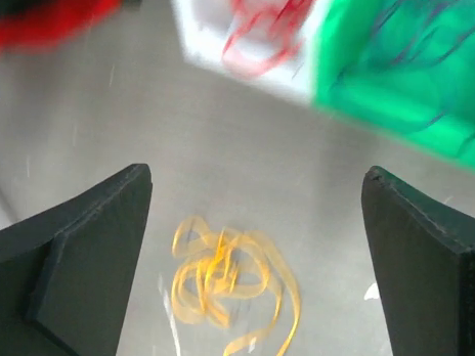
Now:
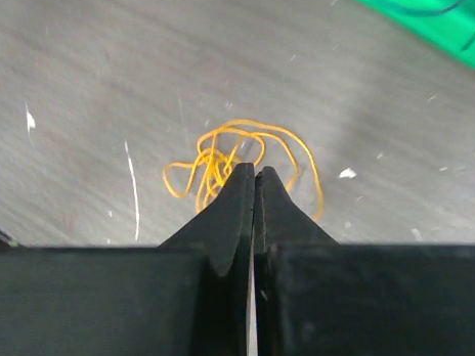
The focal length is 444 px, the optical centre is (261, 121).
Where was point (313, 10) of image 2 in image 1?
[310, 133]
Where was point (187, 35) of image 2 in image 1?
[200, 173]
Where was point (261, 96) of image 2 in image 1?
[275, 224]
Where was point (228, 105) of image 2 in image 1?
[246, 237]
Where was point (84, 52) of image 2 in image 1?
hidden
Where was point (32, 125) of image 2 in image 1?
hidden
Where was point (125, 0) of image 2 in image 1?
[142, 149]
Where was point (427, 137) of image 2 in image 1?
hidden
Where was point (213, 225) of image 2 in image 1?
on the gripper
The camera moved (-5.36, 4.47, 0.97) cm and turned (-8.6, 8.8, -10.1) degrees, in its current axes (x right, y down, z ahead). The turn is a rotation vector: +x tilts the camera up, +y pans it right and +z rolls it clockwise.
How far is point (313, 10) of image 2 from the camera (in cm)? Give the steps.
In image 1: (310, 133)
Lens distortion: small
Corrected for the turn = (310, 133) rotated by (8.6, -8.8, 10.1) degrees = (245, 69)
Shift in x = 245 - 313 = -68 px
Pixels from centre = 245 - 261 = -16 px
Depth = (focal length × move right - pixels from centre × move ahead) / shift = (444 × (-5.36) - (-16) × 0.97) / (-68) = (-2379.84 - (-15.52)) / (-68) = -2364.32 / (-68) = 34.8 cm
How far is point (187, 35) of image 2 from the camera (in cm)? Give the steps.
In image 1: (200, 173)
Lens distortion: small
Corrected for the turn = (200, 173) rotated by (8.6, -8.8, 10.1) degrees = (127, 89)
Shift in x = 127 - 187 = -60 px
Pixels from centre = 127 - 261 = -134 px
Depth = (focal length × move right - pixels from centre × move ahead) / shift = (444 × (-5.36) - (-134) × 0.97) / (-60) = (-2379.84 - (-129.98)) / (-60) = -2249.86 / (-60) = 37.5 cm
